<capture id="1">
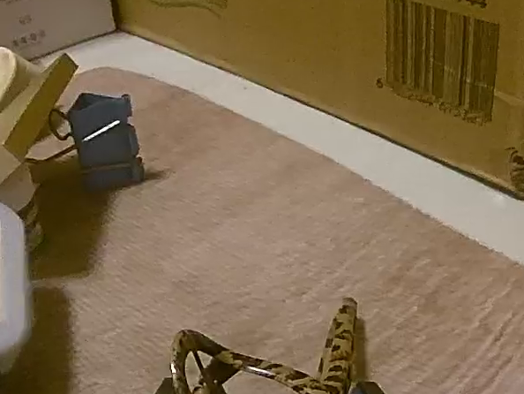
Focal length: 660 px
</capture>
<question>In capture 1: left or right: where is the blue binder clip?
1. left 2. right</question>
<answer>1</answer>
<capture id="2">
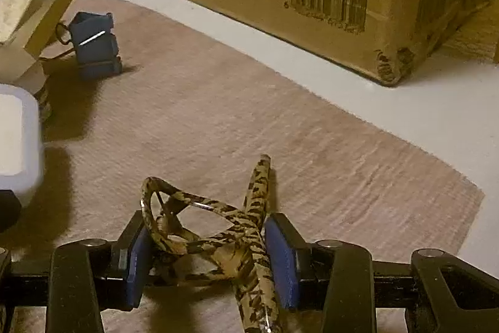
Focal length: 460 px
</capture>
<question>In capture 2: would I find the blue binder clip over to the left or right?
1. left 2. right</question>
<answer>1</answer>
